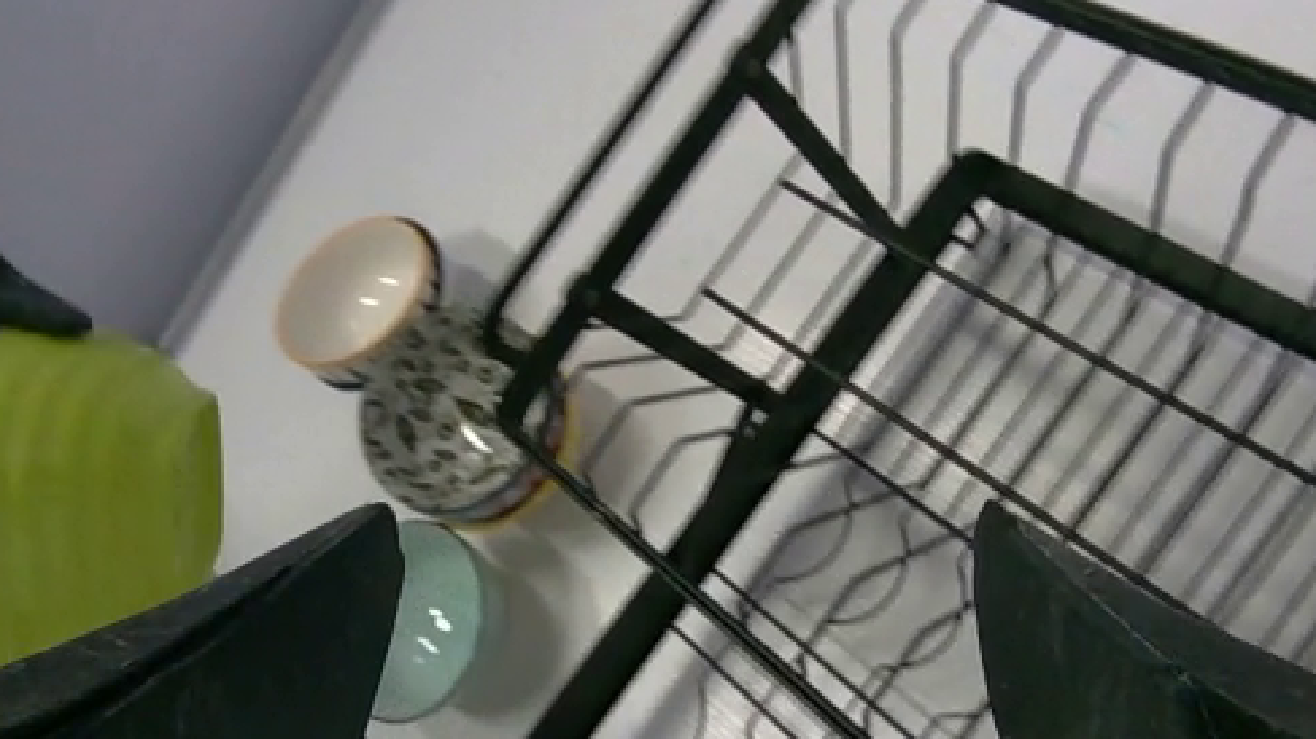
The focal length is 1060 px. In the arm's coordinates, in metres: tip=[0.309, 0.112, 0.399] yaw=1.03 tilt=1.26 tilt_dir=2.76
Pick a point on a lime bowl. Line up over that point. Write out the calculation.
Lime bowl: at (74, 484)
Going straight down, the gripper lands at: (1100, 702)
Error right in the image ≈ -0.200 m
Error up in the image ≈ 0.040 m
Image right, in the arm's axes = (cos(yaw), sin(yaw)) = (cos(1.03), sin(1.03)) = (0.515, 0.857)
Image up, in the arm's axes = (-sin(yaw), cos(yaw)) = (-0.857, 0.515)
Move = error right × image right + error up × image up = -0.200 × (0.515, 0.857) + 0.040 × (-0.857, 0.515) = (-0.137, -0.151) m
New position = tip + move = (0.309, 0.112) + (-0.137, -0.151) = (0.172, -0.039) m
Distance to move = √((-0.137)² + (-0.151)²) = 0.204 m
Lined up before moving (within 0.02 m)? 0.204 ≥ 0.02, so no
